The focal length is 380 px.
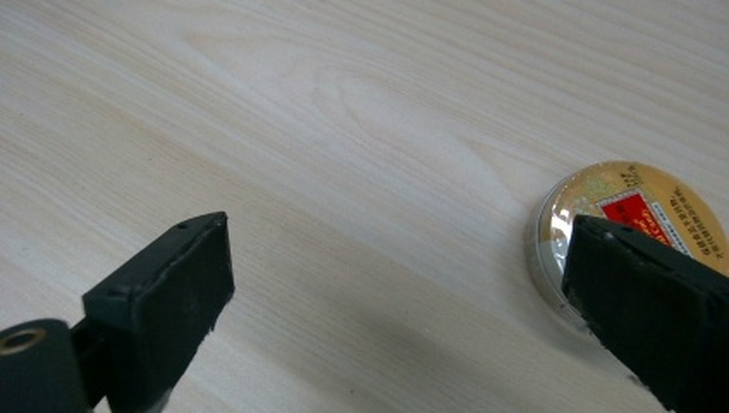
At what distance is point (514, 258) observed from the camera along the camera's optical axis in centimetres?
16.5

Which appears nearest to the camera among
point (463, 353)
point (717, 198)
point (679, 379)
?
point (679, 379)

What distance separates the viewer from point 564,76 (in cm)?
19.7

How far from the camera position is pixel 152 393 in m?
0.063

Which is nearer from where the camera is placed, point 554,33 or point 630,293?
point 630,293

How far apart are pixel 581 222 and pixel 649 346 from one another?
2.9cm

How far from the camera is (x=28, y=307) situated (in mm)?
154

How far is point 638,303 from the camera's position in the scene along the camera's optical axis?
0.230 ft

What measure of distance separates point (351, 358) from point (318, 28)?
0.553 feet

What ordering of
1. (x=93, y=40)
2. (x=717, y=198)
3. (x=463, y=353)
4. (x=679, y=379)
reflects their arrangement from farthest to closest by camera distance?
1. (x=93, y=40)
2. (x=717, y=198)
3. (x=463, y=353)
4. (x=679, y=379)

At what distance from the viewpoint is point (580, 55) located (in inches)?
7.94

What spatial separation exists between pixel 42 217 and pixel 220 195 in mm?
80

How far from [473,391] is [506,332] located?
0.089 ft

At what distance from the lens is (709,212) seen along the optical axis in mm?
148

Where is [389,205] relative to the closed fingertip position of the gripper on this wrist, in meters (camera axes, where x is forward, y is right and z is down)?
(0.059, 0.003, -0.007)

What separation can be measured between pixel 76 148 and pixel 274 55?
106mm

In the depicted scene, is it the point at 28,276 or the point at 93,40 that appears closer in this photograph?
the point at 28,276

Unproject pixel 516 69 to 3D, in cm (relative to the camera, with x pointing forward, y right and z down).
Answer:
(19.8, 8.1, -7.2)

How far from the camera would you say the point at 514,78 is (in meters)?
0.196

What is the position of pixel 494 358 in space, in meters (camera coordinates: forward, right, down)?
(0.151, 0.053, 0.062)

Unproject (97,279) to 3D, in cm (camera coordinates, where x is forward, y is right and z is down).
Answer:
(15.8, -11.4, 3.1)

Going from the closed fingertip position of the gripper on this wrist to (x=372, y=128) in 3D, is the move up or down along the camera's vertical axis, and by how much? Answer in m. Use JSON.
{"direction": "up", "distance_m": 0.045}

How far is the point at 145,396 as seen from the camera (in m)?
0.063

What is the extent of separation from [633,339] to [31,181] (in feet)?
0.761

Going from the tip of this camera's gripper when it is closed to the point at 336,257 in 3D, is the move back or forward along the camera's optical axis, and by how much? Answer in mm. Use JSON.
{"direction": "forward", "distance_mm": 51}

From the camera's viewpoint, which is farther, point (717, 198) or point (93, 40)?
point (93, 40)

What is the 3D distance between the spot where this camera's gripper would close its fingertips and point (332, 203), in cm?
6.4
